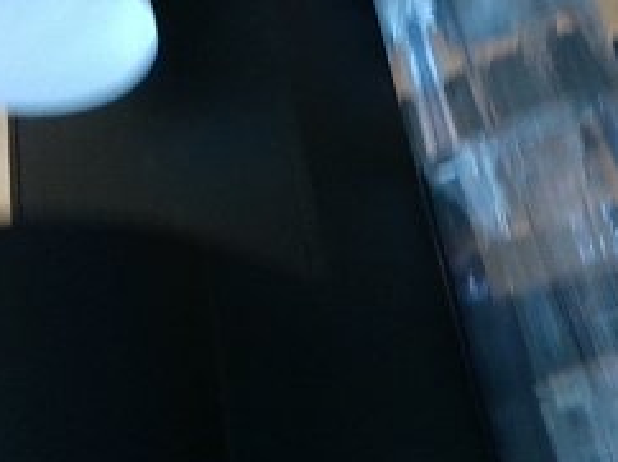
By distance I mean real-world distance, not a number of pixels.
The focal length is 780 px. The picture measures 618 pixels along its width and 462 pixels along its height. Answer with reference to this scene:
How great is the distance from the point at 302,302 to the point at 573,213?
11.1 centimetres

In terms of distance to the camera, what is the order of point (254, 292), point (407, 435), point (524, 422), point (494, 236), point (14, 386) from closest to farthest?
point (14, 386), point (254, 292), point (407, 435), point (524, 422), point (494, 236)

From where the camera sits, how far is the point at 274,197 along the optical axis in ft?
0.717

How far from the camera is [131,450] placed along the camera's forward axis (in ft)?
0.415

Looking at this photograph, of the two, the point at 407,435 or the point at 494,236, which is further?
the point at 494,236

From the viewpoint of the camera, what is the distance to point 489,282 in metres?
0.260

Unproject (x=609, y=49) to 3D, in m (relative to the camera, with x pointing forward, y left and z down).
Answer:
(0.276, -0.106, -0.064)

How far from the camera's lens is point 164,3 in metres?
0.265

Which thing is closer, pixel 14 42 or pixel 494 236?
pixel 14 42

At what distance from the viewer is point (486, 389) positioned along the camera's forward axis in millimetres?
249

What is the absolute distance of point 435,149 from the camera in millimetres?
287

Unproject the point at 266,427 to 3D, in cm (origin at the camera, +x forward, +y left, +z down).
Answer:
(15.5, 0.8, 3.9)

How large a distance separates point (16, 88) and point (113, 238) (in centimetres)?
11.3

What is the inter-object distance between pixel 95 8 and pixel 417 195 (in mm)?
128

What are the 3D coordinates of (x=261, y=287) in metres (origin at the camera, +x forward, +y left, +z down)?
(0.172, 0.010, 0.012)

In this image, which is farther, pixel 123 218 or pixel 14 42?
pixel 123 218

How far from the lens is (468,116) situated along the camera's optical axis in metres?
0.284

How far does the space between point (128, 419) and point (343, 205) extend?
0.112 m

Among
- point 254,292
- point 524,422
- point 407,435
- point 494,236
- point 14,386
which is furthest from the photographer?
point 494,236

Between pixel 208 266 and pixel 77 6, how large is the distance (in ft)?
0.299

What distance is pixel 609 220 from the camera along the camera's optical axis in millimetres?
244

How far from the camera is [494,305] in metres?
0.256

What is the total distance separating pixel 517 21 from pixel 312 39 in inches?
3.33
